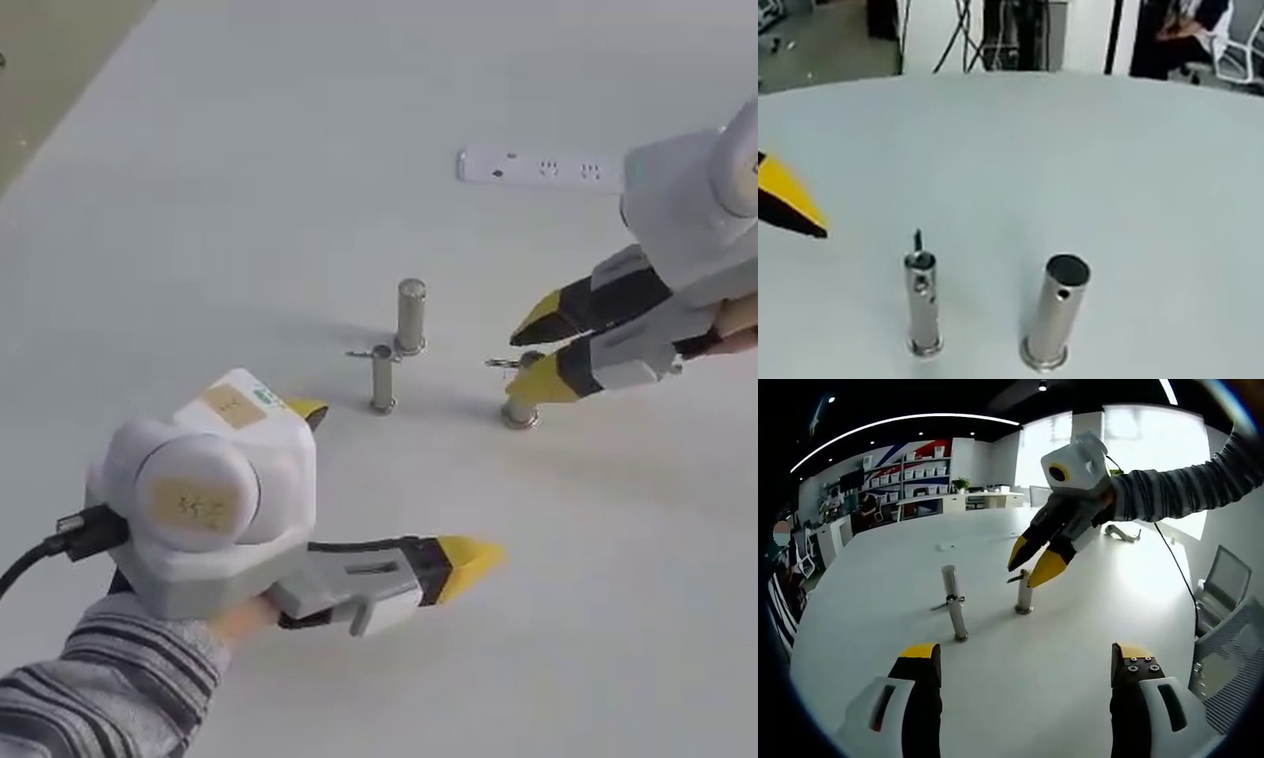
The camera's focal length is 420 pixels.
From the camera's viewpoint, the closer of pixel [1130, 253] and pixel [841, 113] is pixel [1130, 253].
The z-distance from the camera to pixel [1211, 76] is 85.6 inches.
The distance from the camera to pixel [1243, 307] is 9.9 inches.
